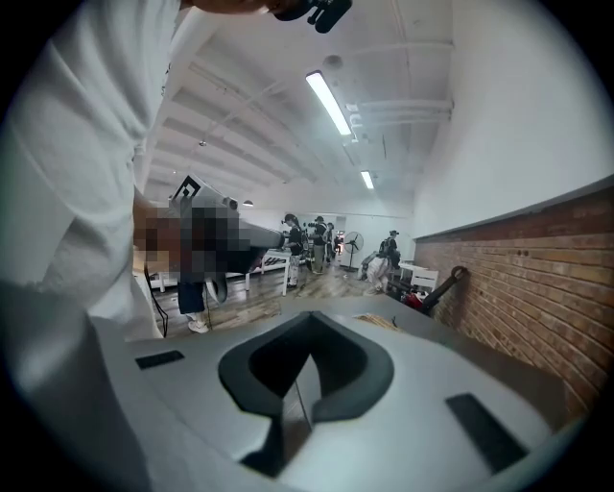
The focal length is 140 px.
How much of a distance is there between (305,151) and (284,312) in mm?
4138

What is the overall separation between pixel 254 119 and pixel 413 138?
3.24 m

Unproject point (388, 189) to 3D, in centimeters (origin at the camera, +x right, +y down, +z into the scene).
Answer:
(283.5, -190.9, 480.1)

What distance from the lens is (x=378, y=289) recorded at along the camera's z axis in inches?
108.75

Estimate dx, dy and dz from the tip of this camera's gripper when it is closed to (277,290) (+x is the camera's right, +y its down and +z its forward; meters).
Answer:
(-0.654, 0.923, 2.662)

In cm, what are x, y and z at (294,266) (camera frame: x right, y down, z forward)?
(-38.1, 56.4, 323.5)

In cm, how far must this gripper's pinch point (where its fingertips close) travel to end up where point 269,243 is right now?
10.9

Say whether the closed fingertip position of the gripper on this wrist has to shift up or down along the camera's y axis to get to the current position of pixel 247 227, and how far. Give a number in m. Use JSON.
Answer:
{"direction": "up", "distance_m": 0.072}

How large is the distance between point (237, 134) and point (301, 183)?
3279mm

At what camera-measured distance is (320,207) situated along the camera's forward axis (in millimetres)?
5613

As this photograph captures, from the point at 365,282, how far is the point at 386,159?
10.804ft

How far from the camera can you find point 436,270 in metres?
2.05

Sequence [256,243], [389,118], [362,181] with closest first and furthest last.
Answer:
1. [256,243]
2. [389,118]
3. [362,181]

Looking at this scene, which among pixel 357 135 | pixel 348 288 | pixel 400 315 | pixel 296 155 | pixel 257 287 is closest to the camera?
pixel 400 315

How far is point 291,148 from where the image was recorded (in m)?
3.70

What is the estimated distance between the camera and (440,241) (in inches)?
78.48

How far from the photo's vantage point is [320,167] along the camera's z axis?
4710mm

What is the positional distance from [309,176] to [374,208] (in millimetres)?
2740

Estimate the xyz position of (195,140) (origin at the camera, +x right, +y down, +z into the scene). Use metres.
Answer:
(-3.204, -2.796, 2.886)

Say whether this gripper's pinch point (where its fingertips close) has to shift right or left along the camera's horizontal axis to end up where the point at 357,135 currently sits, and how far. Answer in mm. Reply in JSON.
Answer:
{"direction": "right", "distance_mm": 795}

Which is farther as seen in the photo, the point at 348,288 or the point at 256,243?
the point at 348,288

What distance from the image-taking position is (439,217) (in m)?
1.78

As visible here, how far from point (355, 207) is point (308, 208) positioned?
1834mm

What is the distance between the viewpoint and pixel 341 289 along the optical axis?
3.22 metres

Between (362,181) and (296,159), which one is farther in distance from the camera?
(362,181)

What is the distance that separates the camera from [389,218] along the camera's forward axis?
482.0cm
